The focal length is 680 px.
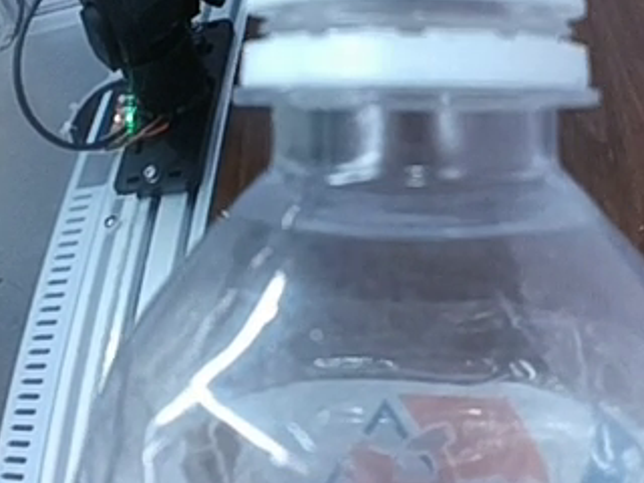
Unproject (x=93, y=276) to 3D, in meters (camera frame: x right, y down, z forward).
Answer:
(-0.159, 0.026, 0.459)

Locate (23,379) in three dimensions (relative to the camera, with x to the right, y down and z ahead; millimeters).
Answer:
(-199, 93, 420)

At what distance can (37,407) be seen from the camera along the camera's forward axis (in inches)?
15.98

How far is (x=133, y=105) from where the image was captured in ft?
1.821

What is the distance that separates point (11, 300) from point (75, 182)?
0.366ft

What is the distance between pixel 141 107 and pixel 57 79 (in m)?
0.163

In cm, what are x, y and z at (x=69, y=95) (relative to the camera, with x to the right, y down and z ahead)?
(-23.6, -13.0, 59.6)

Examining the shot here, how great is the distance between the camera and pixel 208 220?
1.525ft

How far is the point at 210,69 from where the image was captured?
0.550 metres

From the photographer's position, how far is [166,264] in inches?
17.75

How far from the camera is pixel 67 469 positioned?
14.77 inches

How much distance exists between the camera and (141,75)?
0.486m

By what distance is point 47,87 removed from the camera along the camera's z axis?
0.615 m

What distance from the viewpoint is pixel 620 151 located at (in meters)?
0.418
